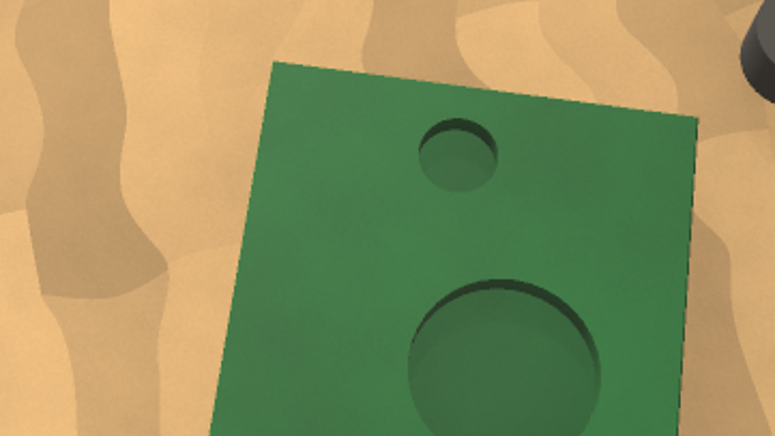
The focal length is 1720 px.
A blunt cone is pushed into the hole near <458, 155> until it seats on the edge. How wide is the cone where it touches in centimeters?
1.8
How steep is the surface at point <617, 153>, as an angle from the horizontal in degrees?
0
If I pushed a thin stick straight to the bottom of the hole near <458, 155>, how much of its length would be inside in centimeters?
0.7
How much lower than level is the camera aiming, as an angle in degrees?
70
